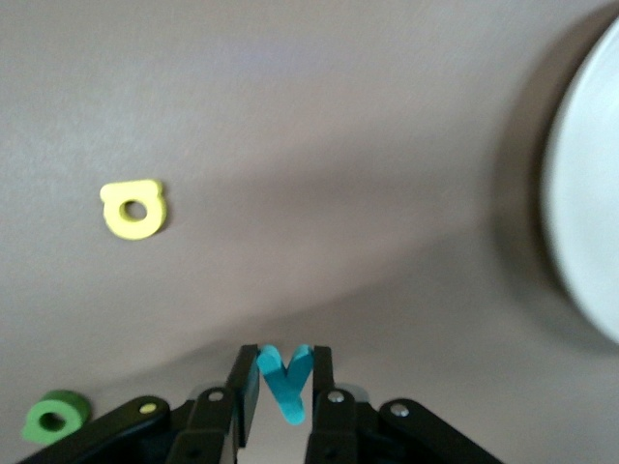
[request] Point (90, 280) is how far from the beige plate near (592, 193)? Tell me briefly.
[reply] It's about 252mm.
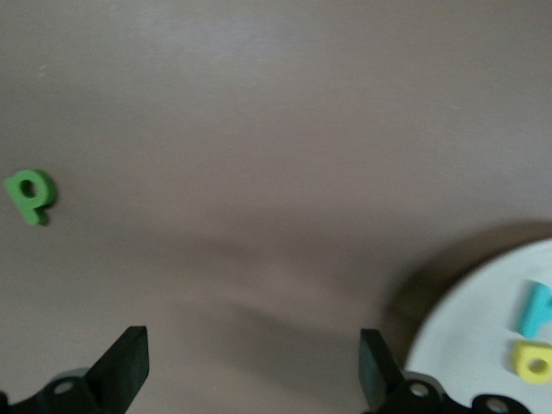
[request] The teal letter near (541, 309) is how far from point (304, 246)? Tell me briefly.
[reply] It's about 148mm.
